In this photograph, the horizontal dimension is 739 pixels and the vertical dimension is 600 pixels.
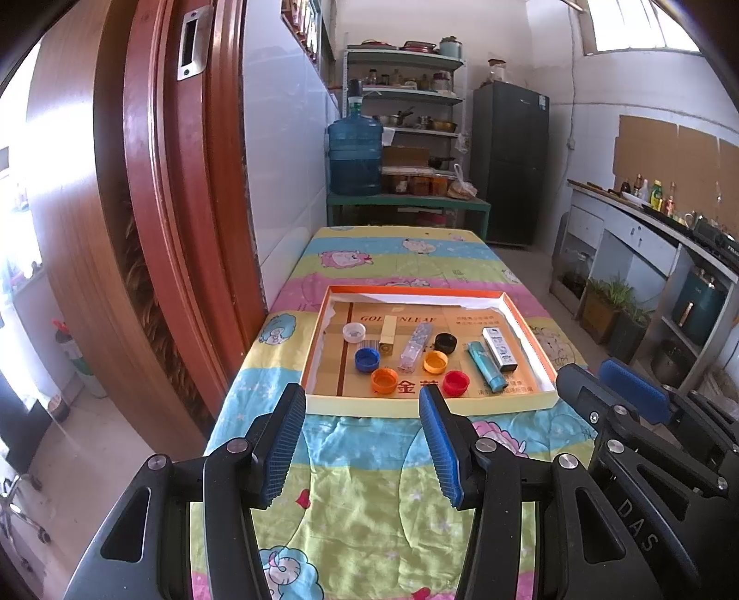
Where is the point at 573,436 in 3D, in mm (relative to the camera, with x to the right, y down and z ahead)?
(243, 140, 244)

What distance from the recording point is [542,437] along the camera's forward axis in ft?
0.824

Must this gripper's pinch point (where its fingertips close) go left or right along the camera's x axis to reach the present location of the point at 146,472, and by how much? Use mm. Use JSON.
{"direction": "left", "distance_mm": 63}

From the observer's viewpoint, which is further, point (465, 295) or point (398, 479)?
point (465, 295)

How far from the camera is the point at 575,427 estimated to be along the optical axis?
0.832ft

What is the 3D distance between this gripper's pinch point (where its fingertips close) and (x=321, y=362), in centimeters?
23.1

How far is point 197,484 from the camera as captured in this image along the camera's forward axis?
0.062 m

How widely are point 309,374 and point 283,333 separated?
0.111 meters

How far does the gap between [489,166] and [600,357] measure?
1.648 metres

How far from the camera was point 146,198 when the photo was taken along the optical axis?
25.7cm

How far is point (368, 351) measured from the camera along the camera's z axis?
1.162 ft

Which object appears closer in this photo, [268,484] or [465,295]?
[268,484]

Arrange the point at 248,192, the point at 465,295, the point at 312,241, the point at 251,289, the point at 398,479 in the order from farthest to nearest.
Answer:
the point at 312,241 > the point at 465,295 > the point at 251,289 > the point at 248,192 > the point at 398,479

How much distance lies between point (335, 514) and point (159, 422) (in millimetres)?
606

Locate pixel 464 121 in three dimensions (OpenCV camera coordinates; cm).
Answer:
(86.0, -166.4, 191.3)

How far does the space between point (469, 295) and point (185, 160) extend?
459 mm

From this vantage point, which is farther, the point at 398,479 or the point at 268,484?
the point at 398,479

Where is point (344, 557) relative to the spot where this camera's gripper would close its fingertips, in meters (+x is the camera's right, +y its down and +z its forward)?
(-0.015, 0.156, 0.035)

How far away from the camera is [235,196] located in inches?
12.53

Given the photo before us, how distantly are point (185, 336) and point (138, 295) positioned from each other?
0.114 m

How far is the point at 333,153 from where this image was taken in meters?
1.190

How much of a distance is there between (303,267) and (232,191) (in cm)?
29.4

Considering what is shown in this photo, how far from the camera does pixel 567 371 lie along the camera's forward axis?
11.6 centimetres

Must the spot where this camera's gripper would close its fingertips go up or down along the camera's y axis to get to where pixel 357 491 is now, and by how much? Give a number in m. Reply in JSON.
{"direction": "down", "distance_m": 0.119}

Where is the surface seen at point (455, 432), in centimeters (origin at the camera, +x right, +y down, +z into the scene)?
(3.0, 3.8, 8.5)

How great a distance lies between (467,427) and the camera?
3.46 inches

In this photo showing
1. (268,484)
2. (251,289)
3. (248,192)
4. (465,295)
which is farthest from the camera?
(465,295)
